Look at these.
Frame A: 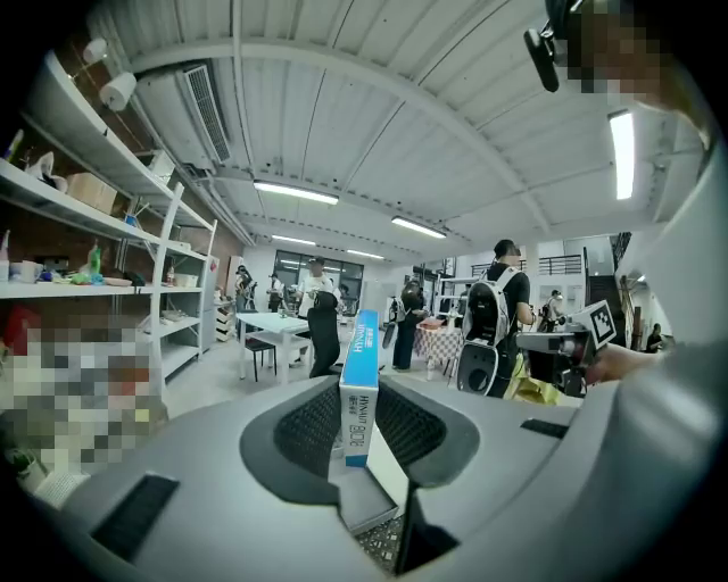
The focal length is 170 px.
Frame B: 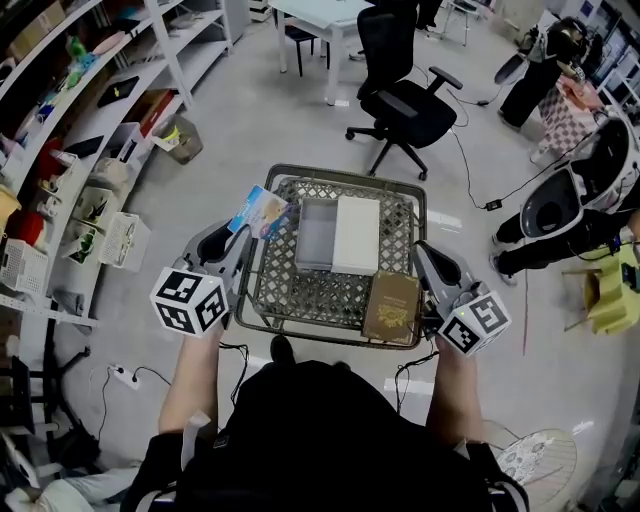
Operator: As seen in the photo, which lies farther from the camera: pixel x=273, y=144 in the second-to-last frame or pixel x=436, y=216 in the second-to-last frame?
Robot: Pixel x=436, y=216 in the second-to-last frame
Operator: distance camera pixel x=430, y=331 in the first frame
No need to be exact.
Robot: ~2.5 meters
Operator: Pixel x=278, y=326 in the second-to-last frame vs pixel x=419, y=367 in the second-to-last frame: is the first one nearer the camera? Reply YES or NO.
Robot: YES
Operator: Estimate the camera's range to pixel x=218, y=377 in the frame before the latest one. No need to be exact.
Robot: ~1.6 meters
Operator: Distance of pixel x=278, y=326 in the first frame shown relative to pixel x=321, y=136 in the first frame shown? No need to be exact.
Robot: ~2.2 meters
